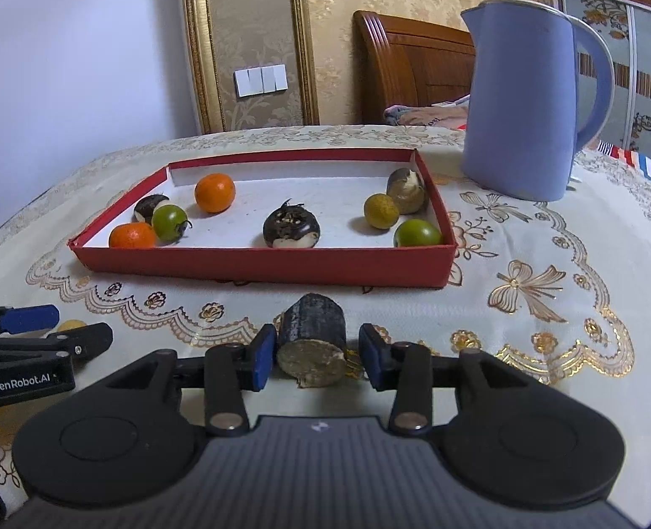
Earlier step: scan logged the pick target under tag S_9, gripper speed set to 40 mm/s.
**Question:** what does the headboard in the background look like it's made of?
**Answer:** Brown wood

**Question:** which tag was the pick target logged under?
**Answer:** The pick target was logged under tag S_9.

**Question:** How far away from the viewer does the red tray at pixel (260, 268) sit? (in millimetres)
**Answer:** roughly 202mm

**Question:** What's the distance from my viewpoint to pixel (103, 226)? (in millimetres)
**Answer:** roughly 263mm

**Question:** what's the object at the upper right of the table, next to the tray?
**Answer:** A blue pitcher with a handle

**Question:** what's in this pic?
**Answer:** A black two-finger gripper faces a dark, stubby cylindrical piece on a patterned tablecloth, with a red-rimmed tray of small fruit- and vegetable-like items behind it.

**Question:** Tell me if pixel (409, 231) is farther away than pixel (95, 38). True or false?
**Answer:** false

